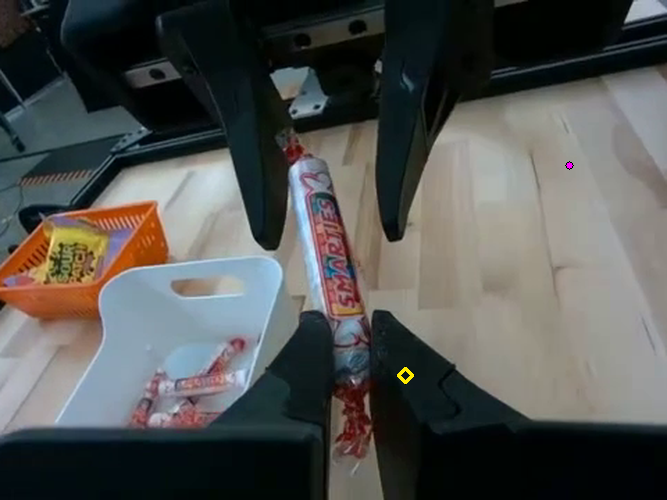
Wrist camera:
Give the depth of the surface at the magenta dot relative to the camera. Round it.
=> Approximately 39cm.
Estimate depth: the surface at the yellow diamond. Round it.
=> Approximately 8cm.
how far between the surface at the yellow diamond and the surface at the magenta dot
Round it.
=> Approximately 37cm.
